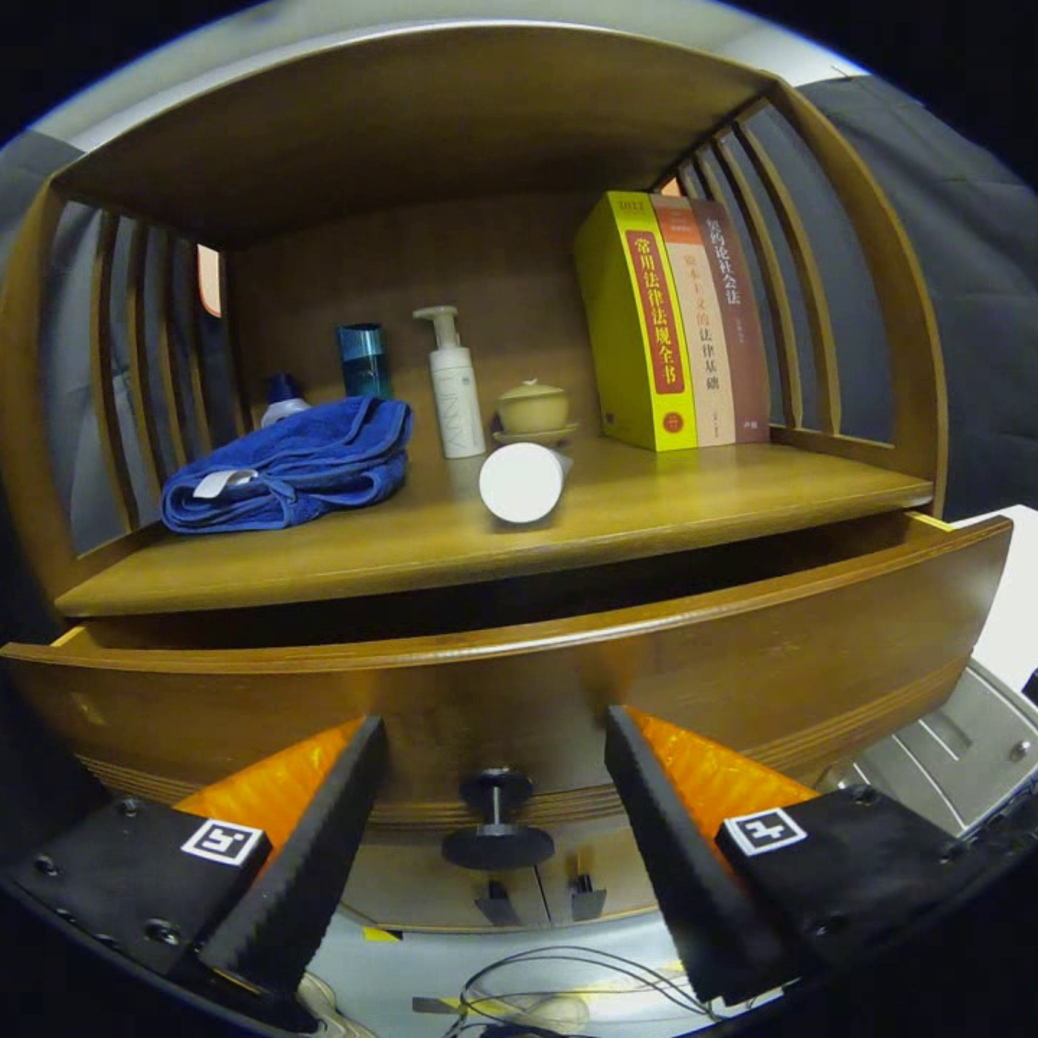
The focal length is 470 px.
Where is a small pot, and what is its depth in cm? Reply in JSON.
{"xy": [535, 405], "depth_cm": 44.0}
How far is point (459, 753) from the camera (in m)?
0.140
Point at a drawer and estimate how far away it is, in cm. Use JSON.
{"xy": [786, 639], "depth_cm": 13.2}
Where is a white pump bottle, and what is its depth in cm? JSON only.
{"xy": [453, 372], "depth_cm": 46.3}
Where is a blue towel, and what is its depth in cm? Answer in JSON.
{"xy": [325, 459], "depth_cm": 30.0}
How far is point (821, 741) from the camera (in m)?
0.146
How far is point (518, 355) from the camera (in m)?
0.499
